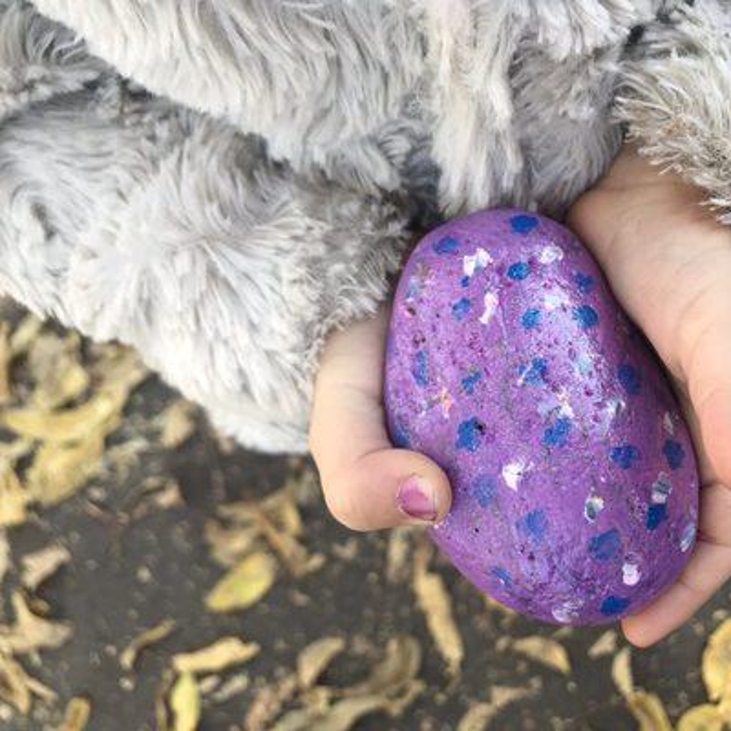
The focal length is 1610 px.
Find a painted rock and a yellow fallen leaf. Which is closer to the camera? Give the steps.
Painted rock: at (540, 423), depth ~ 38.4 cm
Yellow fallen leaf: at (437, 611), depth ~ 60.6 cm
Comparison: 38.4 < 60.6
Answer: painted rock
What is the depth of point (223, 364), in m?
0.421
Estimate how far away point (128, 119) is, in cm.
43.3
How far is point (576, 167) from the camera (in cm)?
41.7
